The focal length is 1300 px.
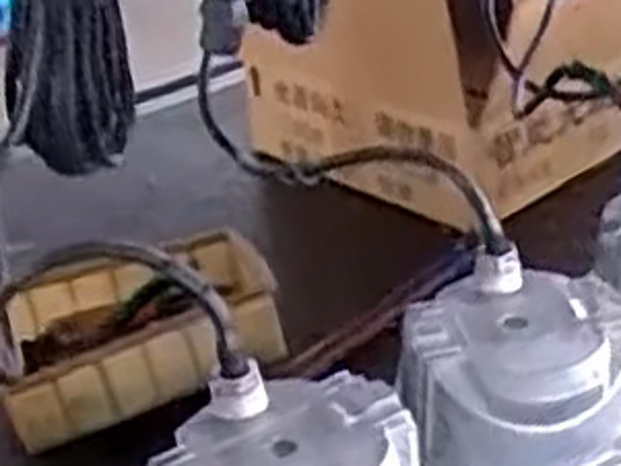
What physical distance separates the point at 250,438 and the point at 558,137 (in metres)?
0.93

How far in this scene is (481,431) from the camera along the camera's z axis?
0.66m

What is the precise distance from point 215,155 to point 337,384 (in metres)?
0.80

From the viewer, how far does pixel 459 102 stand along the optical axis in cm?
150.0

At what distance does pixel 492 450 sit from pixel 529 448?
0.064 feet

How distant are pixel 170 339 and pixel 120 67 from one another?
322mm

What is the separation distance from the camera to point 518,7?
1185 mm

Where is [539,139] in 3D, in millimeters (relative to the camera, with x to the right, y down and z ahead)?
(258, -106, 1454)

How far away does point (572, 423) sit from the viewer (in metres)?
0.65

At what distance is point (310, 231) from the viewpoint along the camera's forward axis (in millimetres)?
1474

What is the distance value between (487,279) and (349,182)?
706 millimetres

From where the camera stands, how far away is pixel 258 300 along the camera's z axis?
1.10m

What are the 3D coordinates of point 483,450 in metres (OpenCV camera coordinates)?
(0.089, 0.113, 0.665)

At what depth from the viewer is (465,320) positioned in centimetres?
67.8

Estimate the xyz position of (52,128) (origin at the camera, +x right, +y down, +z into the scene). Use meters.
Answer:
(-0.169, -0.068, 0.894)

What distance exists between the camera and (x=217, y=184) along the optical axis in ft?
4.72

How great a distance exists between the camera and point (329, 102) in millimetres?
1549
